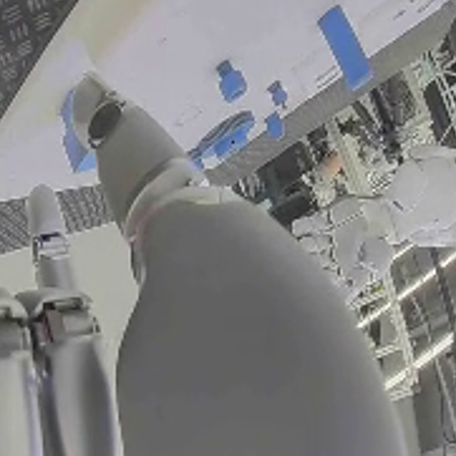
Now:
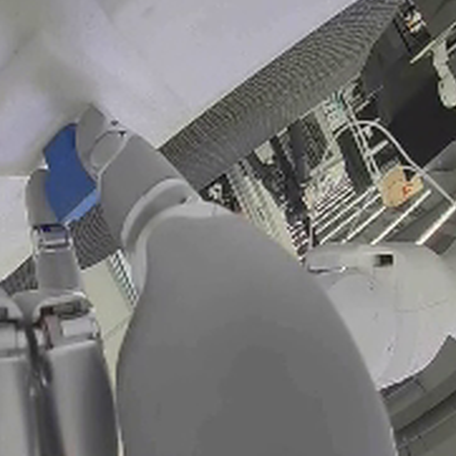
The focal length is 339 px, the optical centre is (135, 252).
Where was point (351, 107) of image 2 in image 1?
[439, 64]
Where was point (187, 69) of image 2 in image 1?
[368, 45]
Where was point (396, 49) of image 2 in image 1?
out of view
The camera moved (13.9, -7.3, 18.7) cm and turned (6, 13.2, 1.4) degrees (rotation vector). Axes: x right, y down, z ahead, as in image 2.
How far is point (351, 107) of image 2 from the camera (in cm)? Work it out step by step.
In image 1: (439, 64)
Lens distortion: too large to triangulate
Estimated depth: about 327.1 cm
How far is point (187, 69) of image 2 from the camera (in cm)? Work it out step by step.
In image 1: (368, 45)
Lens distortion: too large to triangulate
Estimated depth: about 15.0 cm
